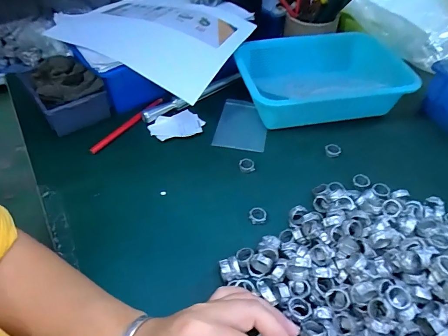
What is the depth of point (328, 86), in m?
0.530
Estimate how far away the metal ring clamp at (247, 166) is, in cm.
47.6
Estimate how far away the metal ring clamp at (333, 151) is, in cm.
49.6
